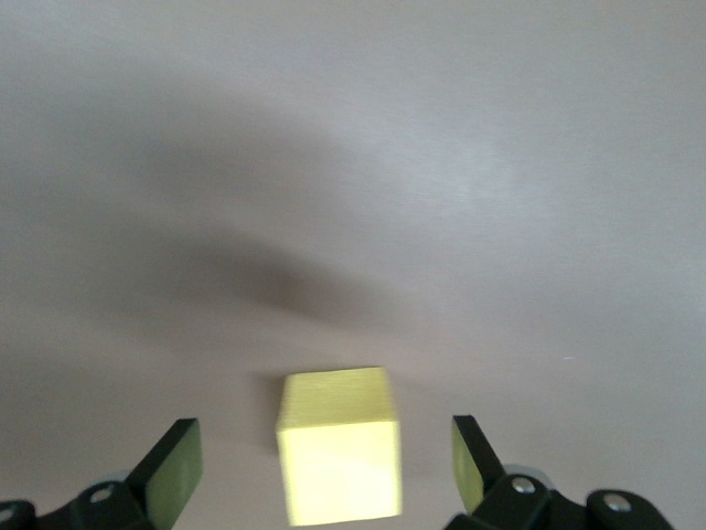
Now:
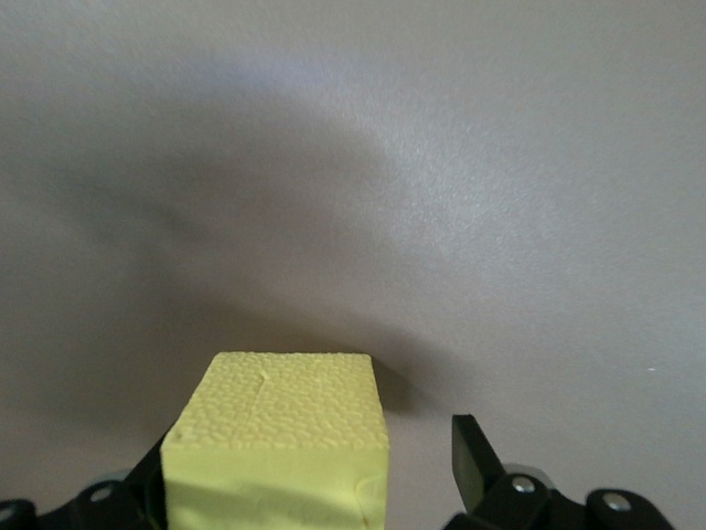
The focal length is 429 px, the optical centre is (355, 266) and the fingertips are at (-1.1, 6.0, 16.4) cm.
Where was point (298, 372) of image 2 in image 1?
[338, 383]
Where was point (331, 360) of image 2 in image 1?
[360, 373]
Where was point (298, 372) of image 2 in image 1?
[338, 383]
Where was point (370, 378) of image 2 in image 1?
[385, 381]
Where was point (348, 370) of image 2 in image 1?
[370, 378]
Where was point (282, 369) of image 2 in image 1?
[329, 381]
